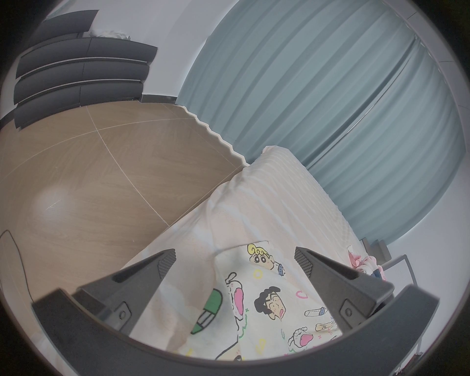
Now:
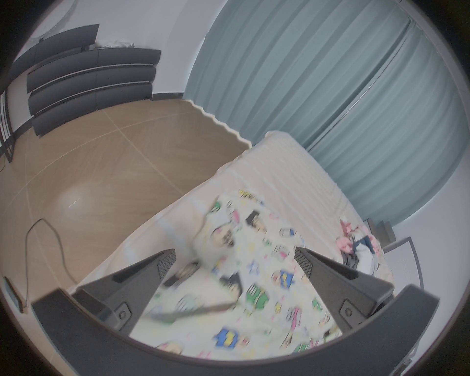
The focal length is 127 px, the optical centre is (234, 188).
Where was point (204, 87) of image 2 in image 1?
[199, 93]
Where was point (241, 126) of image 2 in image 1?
[236, 138]
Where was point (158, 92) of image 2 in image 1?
[149, 93]
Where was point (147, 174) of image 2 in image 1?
[119, 189]
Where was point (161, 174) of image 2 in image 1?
[137, 190]
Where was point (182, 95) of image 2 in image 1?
[175, 99]
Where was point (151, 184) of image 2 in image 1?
[123, 203]
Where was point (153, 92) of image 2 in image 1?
[144, 92]
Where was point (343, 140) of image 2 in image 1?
[344, 159]
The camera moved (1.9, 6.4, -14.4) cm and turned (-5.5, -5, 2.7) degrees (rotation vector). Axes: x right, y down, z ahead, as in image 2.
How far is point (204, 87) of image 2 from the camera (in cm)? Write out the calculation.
In image 1: (199, 93)
Lens distortion: too large to triangulate
Depth by eye: about 125.7 cm
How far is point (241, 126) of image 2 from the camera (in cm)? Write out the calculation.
In image 1: (236, 138)
Lens distortion: small
Corrected for the turn = (236, 138) rotated by (5.5, 5, -2.7) degrees = (245, 123)
Shift in x = 245 - 241 = 4 px, too small to triangulate
Depth by eye: about 138.6 cm
